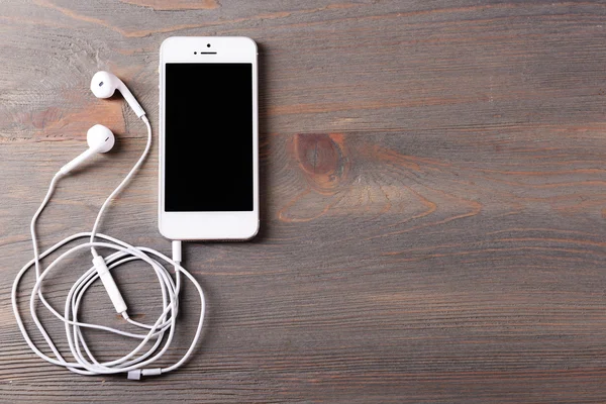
the earbud located at (110, 87) z distance from camera:
0.496 meters.
bigger in real life the earbud located at (110, 87) or the white smartphone:
The white smartphone.
the white smartphone width (real):
0.060 meters.
estimated 3D distance, the white smartphone located at (208, 137) to the earbud located at (110, 87):
0.067 meters.
